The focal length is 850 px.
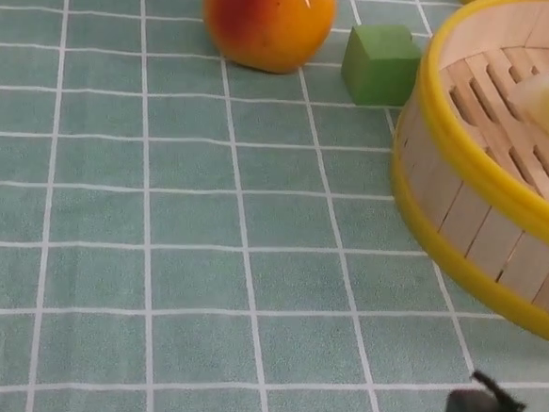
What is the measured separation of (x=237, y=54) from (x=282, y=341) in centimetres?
20.2

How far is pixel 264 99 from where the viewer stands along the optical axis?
1.666 feet

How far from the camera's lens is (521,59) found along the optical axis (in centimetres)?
51.7

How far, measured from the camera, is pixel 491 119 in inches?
18.55

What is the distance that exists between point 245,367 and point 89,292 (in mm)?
79

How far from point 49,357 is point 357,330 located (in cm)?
13.9

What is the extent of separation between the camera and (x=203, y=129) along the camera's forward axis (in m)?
0.478

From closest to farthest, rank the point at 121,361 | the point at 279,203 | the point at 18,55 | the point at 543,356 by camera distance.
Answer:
the point at 121,361
the point at 543,356
the point at 279,203
the point at 18,55

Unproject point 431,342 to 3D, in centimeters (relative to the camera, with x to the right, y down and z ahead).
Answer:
(7.2, 6.3, 39.4)

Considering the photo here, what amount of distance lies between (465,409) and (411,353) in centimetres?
28.6

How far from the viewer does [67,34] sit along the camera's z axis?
1.716 feet

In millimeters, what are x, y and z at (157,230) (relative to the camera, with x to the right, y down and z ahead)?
(-57, 12, 416)

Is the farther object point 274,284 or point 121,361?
point 274,284

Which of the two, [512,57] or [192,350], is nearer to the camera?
[192,350]

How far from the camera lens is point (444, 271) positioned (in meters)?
0.428

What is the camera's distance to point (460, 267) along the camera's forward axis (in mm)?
416

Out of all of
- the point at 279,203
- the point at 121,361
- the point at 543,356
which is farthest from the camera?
the point at 279,203

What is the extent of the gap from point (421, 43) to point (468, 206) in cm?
21.4

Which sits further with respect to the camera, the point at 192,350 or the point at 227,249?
the point at 227,249

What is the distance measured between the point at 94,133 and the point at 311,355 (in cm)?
17.7

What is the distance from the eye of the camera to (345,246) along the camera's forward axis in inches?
16.93

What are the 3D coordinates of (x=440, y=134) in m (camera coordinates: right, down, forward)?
(0.078, -0.034, 0.407)

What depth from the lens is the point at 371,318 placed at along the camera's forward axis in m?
0.399
